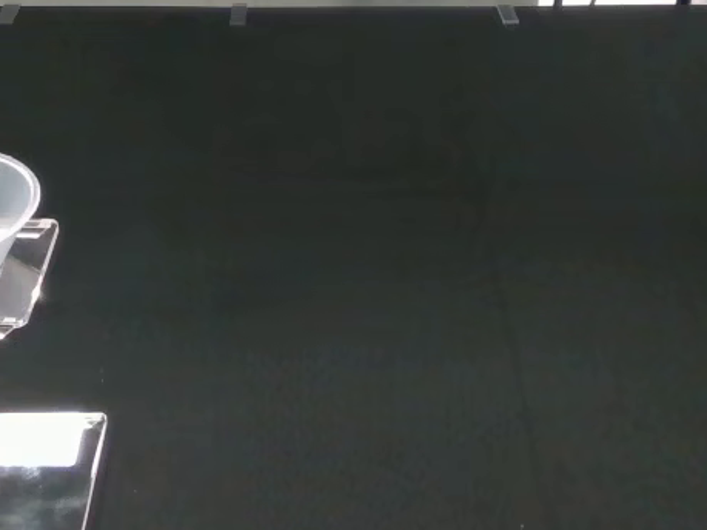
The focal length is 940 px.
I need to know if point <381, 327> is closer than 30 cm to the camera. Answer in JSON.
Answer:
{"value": false}
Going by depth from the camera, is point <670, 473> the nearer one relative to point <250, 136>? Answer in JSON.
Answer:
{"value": true}
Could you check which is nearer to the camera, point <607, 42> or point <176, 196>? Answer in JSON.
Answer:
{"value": "point <176, 196>"}
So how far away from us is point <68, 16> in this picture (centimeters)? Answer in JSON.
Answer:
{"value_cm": 101.5}
